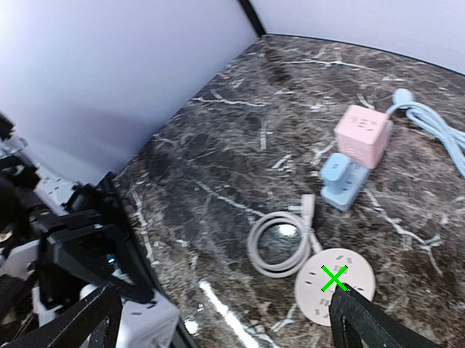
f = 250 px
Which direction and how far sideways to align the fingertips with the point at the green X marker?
Lining my fingers up with the point at the green X marker takes a sideways move of 13.3 centimetres right.

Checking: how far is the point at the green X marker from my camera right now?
The point at the green X marker appears at a camera distance of 27.0 centimetres.

